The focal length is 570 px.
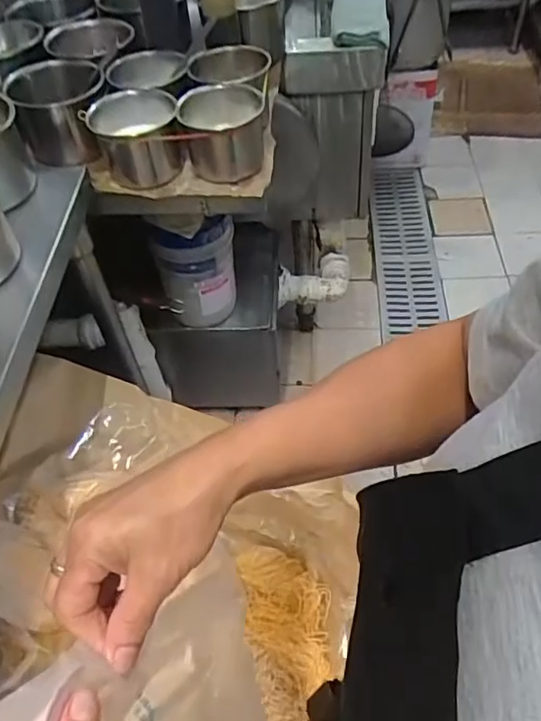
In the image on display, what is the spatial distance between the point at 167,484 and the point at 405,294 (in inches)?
59.87

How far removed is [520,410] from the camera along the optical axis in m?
0.210

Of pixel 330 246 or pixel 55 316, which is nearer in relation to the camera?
pixel 55 316

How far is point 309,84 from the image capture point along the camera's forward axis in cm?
105.9

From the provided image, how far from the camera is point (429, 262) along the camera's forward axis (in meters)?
1.758

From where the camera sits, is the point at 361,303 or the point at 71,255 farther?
the point at 361,303

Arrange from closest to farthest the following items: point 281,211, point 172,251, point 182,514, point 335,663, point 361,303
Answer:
point 182,514
point 335,663
point 172,251
point 281,211
point 361,303

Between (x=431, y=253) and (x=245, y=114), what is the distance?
110.6cm

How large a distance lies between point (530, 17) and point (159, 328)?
2.023 m

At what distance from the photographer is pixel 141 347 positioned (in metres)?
1.231

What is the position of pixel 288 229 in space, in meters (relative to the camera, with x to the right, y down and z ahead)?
(0.044, -0.315, 1.366)

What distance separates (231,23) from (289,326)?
3.003ft

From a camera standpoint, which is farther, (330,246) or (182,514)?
(330,246)

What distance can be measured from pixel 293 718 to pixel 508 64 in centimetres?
240.2

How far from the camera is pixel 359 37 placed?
38.86 inches

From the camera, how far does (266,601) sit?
655mm

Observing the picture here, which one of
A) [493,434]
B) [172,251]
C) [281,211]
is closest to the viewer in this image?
[493,434]

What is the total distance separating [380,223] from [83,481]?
4.937 ft

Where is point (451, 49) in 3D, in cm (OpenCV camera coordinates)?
(60.8, -104.2, 191.3)

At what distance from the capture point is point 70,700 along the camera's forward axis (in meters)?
0.268

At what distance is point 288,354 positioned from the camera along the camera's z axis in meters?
1.680

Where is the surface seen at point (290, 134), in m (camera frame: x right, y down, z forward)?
(0.040, -0.453, 1.143)

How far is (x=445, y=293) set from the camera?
1748mm
